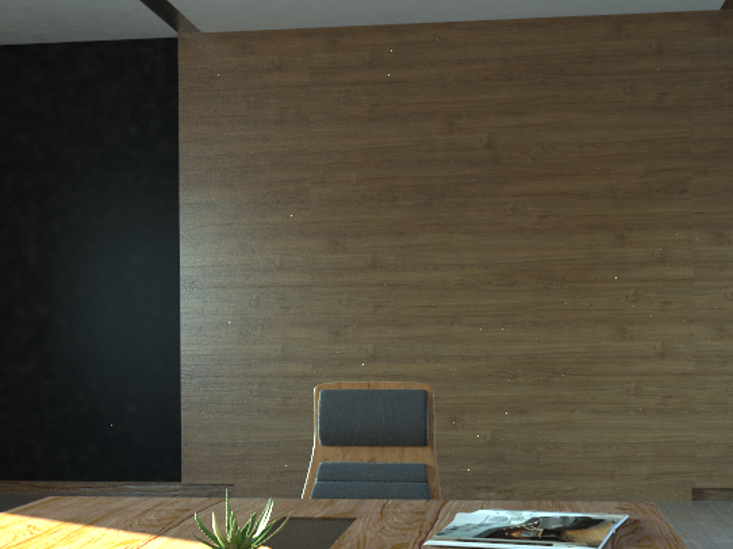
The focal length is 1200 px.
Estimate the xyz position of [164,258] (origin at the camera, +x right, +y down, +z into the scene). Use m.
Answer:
(-1.64, -0.12, 9.75)

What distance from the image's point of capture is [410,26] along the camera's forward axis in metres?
9.47

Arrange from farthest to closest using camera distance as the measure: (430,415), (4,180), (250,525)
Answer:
(4,180), (430,415), (250,525)

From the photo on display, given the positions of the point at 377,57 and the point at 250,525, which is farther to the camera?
the point at 377,57

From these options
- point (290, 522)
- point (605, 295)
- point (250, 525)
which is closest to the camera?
point (250, 525)

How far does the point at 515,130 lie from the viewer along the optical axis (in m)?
9.32

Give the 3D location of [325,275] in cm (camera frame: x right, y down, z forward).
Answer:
(-33, 1, 946)

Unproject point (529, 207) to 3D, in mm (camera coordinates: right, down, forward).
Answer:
(1258, -514, 9276)

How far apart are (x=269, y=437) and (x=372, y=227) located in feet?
6.06

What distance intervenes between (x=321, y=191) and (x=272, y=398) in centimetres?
168

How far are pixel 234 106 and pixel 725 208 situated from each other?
12.8ft

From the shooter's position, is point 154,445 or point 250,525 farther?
point 154,445

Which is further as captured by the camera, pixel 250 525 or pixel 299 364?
pixel 299 364

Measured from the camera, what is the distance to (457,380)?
30.4ft

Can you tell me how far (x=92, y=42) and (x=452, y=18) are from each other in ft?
9.75

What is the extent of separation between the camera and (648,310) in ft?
29.9

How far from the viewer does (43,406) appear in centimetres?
982

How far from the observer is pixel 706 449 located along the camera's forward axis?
29.6ft

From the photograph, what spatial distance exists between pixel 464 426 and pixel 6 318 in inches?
153

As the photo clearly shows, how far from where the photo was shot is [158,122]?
9810mm

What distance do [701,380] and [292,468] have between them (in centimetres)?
322

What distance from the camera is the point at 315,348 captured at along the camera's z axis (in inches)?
372

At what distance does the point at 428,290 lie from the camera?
9346 millimetres
